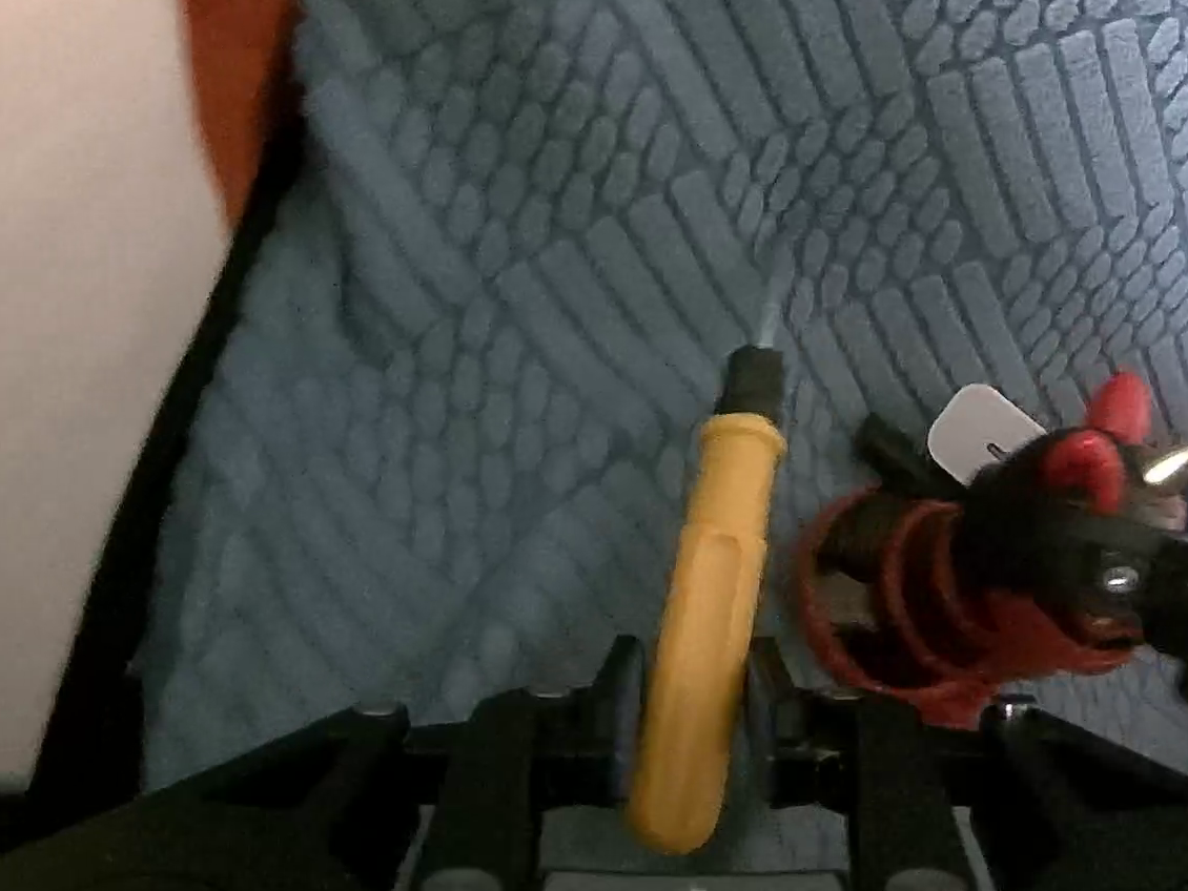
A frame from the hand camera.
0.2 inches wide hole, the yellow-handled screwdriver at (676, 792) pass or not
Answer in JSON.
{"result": false}
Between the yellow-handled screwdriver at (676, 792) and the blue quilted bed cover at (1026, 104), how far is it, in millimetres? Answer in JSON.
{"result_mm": 167}
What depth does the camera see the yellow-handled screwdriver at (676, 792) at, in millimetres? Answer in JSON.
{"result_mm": 121}
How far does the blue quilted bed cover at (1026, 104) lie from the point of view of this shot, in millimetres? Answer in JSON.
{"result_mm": 162}
